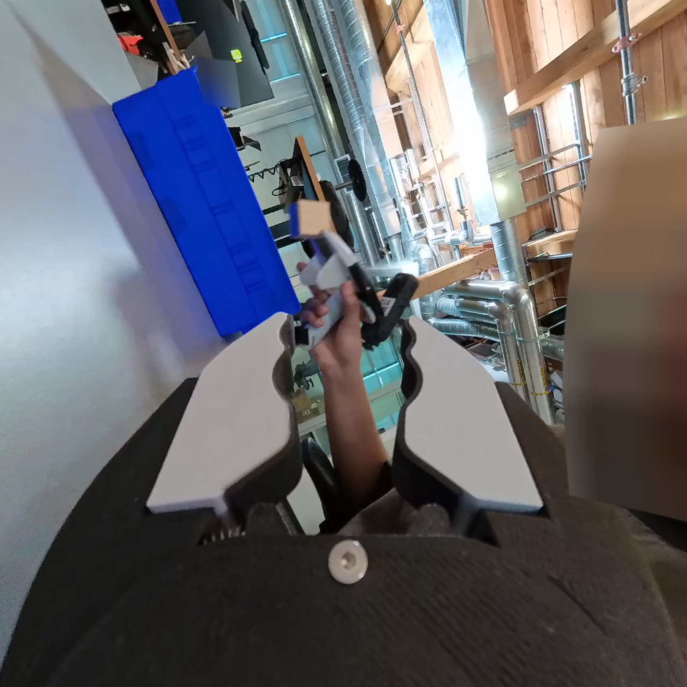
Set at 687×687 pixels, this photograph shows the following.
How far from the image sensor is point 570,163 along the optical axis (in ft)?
8.613

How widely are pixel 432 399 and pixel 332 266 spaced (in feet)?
1.146

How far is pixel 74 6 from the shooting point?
36.6 cm

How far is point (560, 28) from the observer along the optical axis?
2.393 meters

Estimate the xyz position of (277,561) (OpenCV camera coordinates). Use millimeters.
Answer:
(-10, 33, 51)

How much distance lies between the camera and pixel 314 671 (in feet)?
0.133

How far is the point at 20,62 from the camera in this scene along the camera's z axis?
0.650 ft

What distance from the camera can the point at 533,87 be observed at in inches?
93.26

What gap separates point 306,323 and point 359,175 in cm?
319.2

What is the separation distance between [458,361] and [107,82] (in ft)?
1.637

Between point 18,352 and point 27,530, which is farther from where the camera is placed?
point 18,352

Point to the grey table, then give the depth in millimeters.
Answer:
(28, 289), 131 millimeters

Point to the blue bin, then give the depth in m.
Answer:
[200, 204], 0.364 m

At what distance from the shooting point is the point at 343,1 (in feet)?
13.190

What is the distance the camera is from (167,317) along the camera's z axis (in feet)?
0.843

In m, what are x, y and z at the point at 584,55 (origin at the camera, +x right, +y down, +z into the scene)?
(1.524, -1.814, 1.972)

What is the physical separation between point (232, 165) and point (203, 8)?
6.882m

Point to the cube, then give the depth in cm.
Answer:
(315,219), 40.2 cm

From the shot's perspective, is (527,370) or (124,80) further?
(527,370)

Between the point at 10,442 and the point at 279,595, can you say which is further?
the point at 10,442
